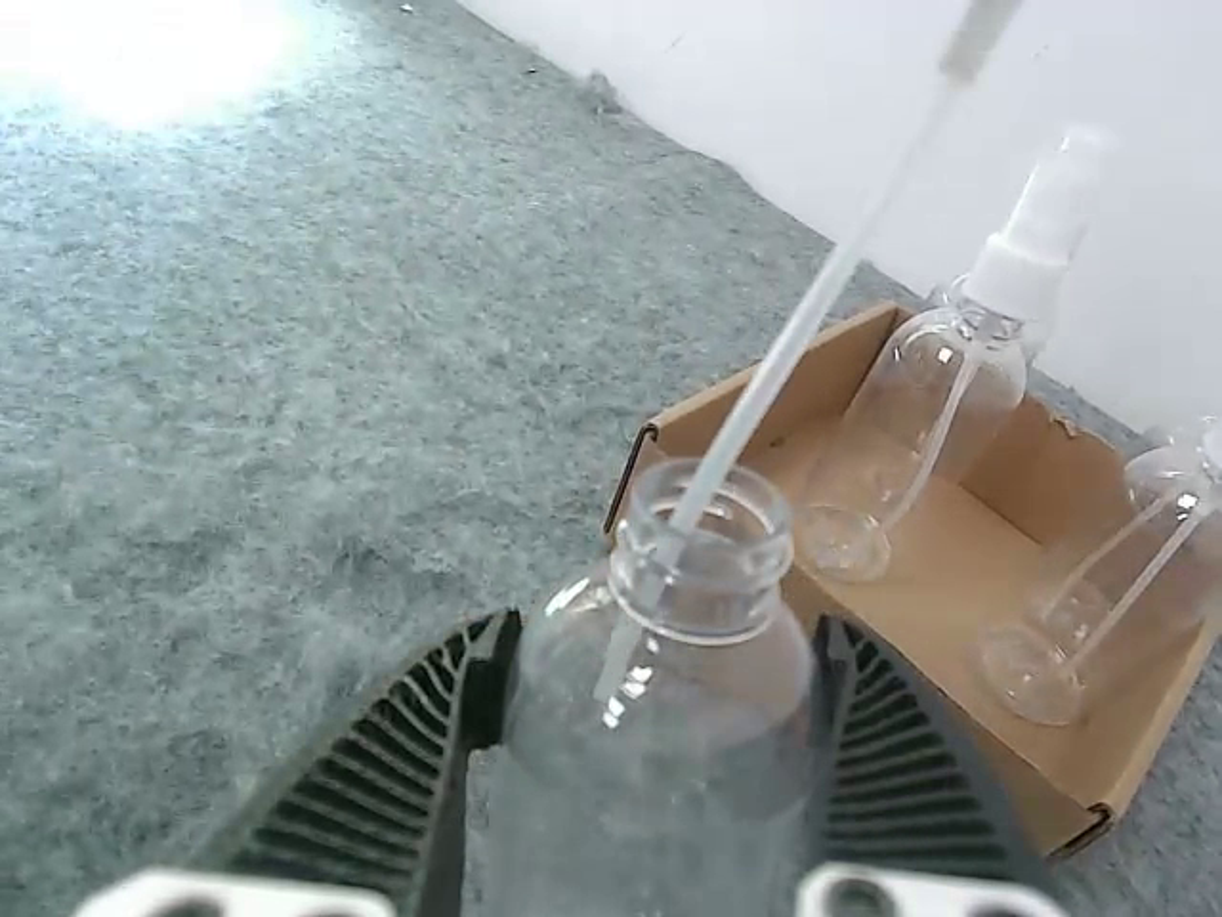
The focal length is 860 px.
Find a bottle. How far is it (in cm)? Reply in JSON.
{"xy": [655, 801], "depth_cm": 11.1}
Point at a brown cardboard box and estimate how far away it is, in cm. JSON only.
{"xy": [1045, 472], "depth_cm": 31.3}
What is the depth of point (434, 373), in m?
0.32
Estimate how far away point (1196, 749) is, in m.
0.28
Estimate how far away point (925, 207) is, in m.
0.43
